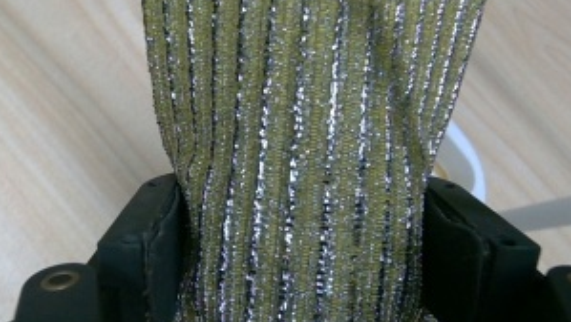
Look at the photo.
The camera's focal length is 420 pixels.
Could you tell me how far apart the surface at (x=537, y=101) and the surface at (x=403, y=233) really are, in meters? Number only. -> 0.181
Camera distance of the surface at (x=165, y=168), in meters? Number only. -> 0.166
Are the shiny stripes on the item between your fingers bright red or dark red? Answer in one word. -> Silver
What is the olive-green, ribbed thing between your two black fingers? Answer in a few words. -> A piece of stretchy-looking fabric
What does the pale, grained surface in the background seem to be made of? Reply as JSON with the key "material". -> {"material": "wood or wood-look laminate"}
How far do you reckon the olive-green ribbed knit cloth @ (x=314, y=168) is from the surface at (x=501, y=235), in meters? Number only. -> 0.034
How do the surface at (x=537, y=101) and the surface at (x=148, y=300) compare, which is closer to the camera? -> surface at (x=148, y=300)
